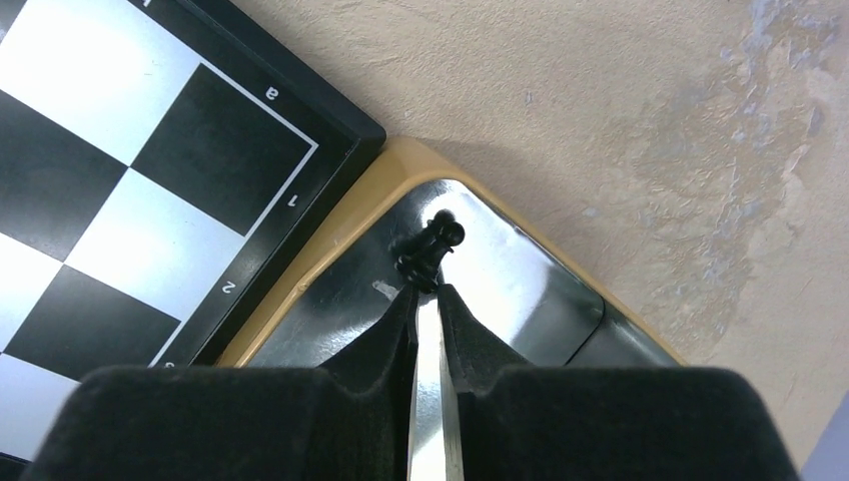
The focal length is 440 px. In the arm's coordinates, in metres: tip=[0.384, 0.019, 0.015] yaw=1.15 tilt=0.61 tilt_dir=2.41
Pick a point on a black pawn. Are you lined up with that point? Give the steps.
Black pawn: pixel (416, 266)
Going straight down, the gripper lands at: (425, 286)
Gap right in the picture ~ -0.003 m
Gap up in the picture ~ 0.010 m
Picture right, in the arm's axes = (cos(yaw), sin(yaw)) = (cos(1.15), sin(1.15)) = (0.408, 0.913)
Picture up, in the arm's axes = (-sin(yaw), cos(yaw)) = (-0.913, 0.408)
Move = gap right * picture right + gap up * picture up = -0.003 * (0.408, 0.913) + 0.010 * (-0.913, 0.408) = (-0.010, 0.001) m
Goal = tip + move = (0.384, 0.019) + (-0.010, 0.001) = (0.374, 0.020) m
Length of the move = sqrt((-0.010)**2 + 0.001**2) = 0.010 m
Lined up (within 0.02 m)? 0.010 < 0.02, so yes
